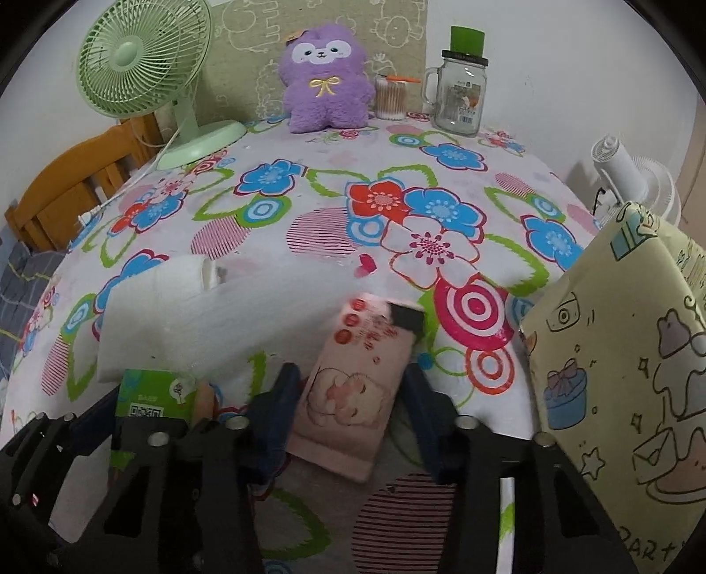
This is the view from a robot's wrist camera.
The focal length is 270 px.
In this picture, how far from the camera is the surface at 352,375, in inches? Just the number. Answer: 4.7
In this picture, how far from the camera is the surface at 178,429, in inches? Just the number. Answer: 3.4
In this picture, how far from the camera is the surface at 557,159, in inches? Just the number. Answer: 18.6
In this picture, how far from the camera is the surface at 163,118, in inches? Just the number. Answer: 15.1
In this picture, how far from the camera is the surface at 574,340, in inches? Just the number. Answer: 3.3
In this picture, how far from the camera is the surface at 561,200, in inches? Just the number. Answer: 9.4
